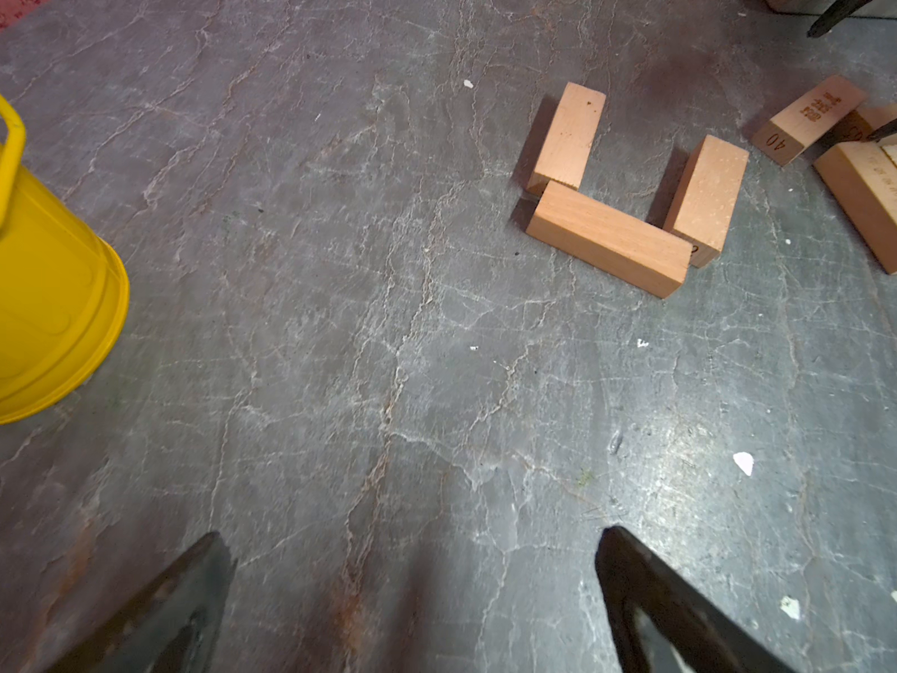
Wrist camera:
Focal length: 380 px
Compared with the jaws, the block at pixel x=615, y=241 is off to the right.
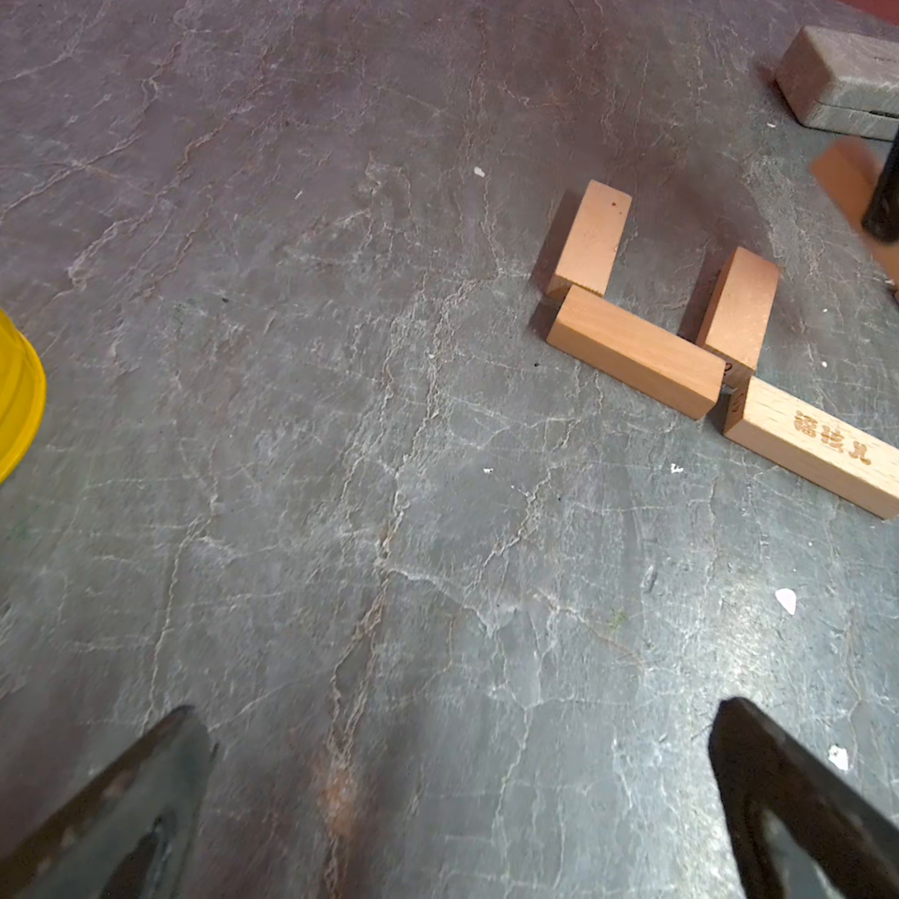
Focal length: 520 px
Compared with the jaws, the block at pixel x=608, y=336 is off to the right.
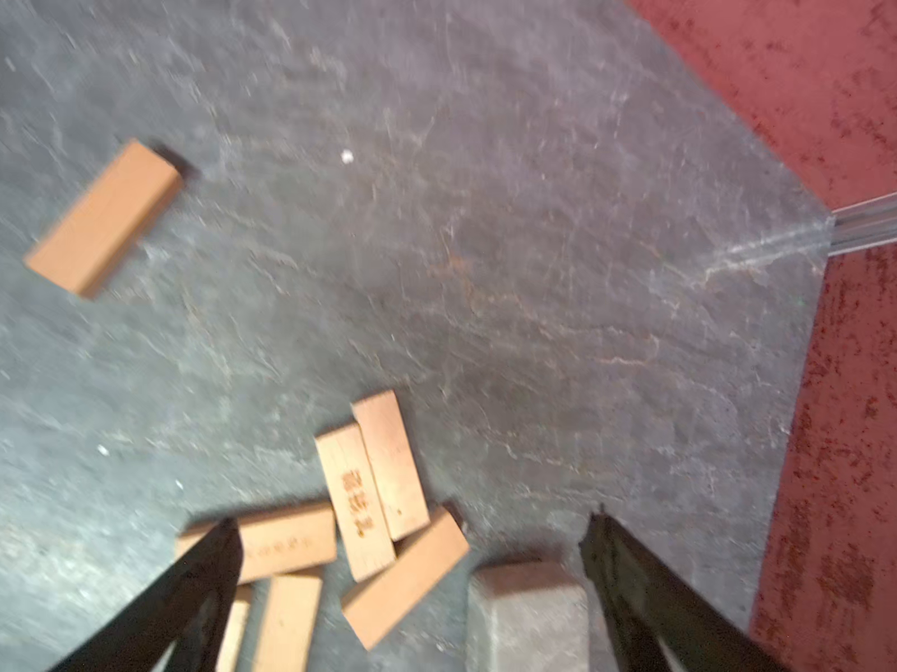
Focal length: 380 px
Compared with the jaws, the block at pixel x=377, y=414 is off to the left.
